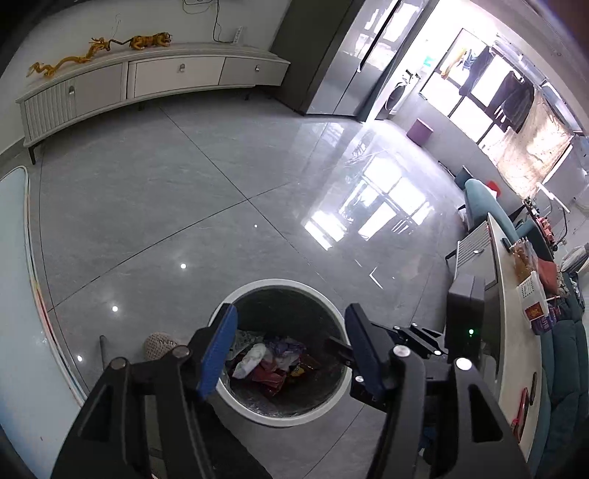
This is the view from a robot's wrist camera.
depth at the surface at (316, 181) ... 1.092 m.
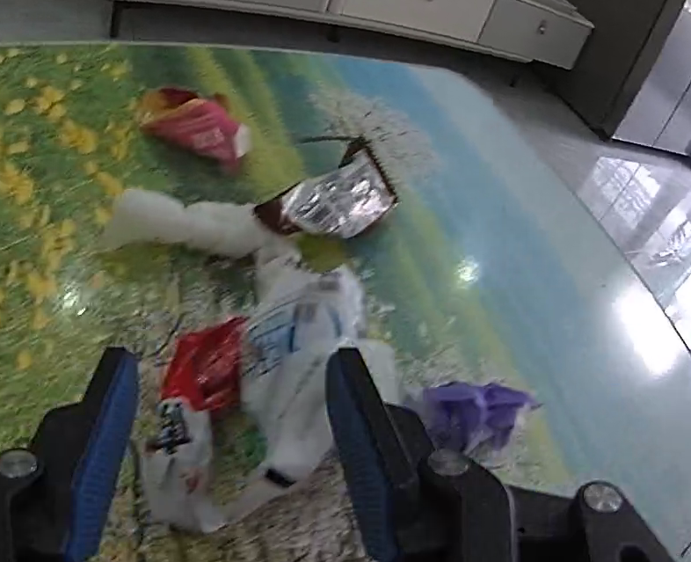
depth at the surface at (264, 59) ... 0.417 m.
